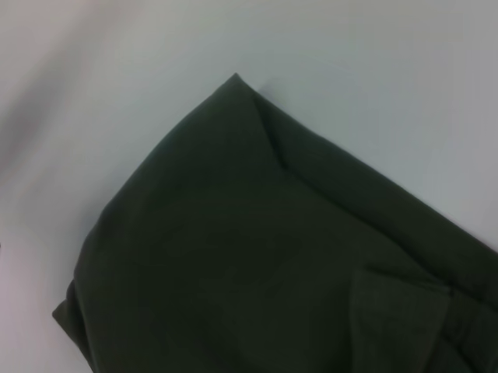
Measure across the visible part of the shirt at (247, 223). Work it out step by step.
Physical size ≈ 24.9 cm
Endpoints: (96, 223), (454, 223)
Apparent size = 454 − 96 = 358 px
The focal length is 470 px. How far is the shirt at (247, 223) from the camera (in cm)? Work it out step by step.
Distance = focal length × physical size ÷ apparent size = 470 × 24.9 ÷ 358 = 32.7 cm
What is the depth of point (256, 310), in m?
0.31
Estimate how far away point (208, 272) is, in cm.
32.6
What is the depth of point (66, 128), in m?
0.42
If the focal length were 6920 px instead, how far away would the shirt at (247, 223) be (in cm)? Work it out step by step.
Distance = focal length × physical size ÷ apparent size = 6920 × 24.9 ÷ 358 = 481.3 cm
